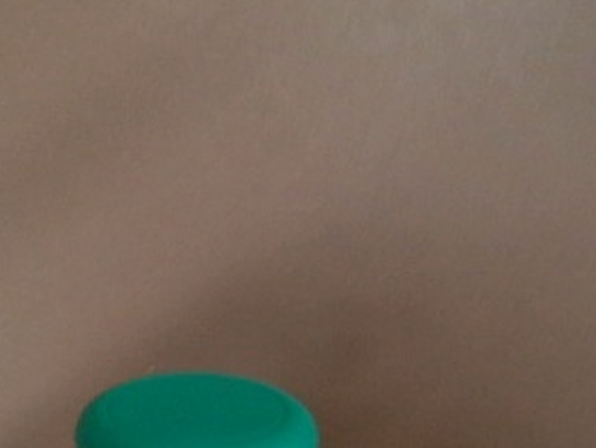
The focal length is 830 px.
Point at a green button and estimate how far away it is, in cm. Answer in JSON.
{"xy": [194, 442], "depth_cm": 12.5}
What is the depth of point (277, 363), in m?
0.35
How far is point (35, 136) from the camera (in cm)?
34.2
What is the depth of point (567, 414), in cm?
34.1
